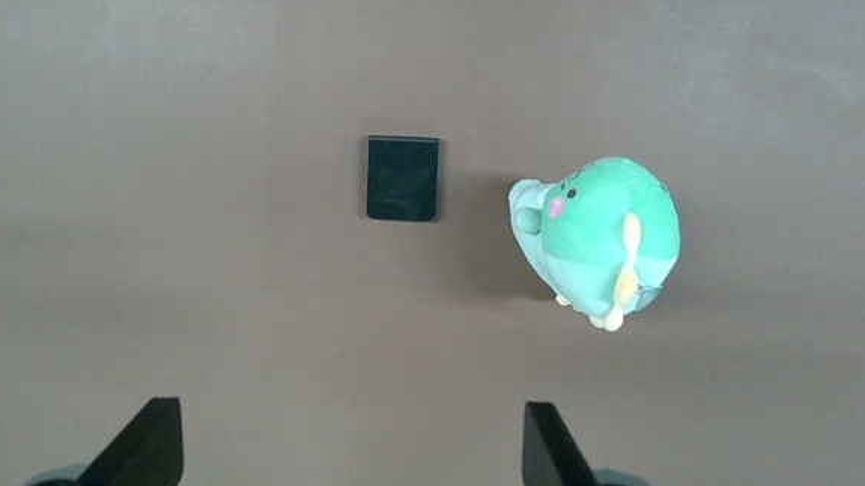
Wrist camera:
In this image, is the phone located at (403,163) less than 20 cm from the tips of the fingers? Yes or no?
no
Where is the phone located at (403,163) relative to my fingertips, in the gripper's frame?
right: 2.2 cm, up: 5.1 cm, forward: 43.3 cm
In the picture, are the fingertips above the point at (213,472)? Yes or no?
yes
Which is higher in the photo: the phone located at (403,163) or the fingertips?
the phone located at (403,163)
